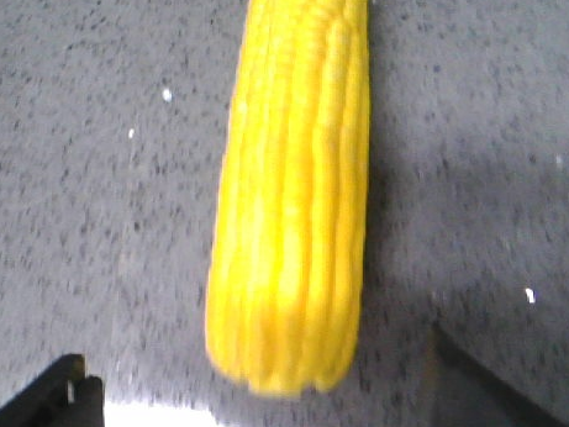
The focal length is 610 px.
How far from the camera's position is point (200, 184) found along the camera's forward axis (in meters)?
0.24

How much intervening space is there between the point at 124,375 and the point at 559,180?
0.584ft

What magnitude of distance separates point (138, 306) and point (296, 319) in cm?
7.8

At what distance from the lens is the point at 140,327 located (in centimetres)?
23.3

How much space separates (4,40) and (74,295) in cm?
11.9

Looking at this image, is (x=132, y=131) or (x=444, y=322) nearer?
(x=444, y=322)

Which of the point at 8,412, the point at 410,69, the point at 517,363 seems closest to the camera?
the point at 8,412

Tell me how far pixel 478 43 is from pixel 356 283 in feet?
0.37

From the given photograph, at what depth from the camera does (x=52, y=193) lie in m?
0.25

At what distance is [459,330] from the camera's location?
0.22 meters

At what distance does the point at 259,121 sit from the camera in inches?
7.87

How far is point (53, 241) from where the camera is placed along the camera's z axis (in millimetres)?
243

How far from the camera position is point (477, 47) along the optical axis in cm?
24.4

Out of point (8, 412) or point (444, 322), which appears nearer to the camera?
point (8, 412)

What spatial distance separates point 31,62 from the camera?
261mm

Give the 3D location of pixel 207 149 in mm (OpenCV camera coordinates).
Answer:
(-31, -26, 246)

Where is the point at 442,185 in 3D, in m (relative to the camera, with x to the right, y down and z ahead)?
(0.059, -0.010, 0.234)

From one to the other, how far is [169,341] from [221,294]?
50 millimetres

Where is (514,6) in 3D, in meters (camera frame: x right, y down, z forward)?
(0.089, -0.080, 0.247)

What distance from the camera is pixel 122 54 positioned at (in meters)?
0.26

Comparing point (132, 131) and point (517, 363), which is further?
point (132, 131)

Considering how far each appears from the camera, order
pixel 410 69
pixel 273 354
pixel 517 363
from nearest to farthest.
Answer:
pixel 273 354 → pixel 517 363 → pixel 410 69

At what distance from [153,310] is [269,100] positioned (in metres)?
0.09
